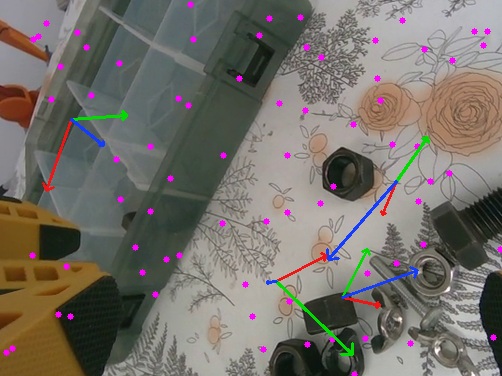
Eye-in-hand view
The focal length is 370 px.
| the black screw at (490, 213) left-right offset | Right by 2.8 inches |
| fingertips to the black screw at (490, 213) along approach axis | 1.8 inches |
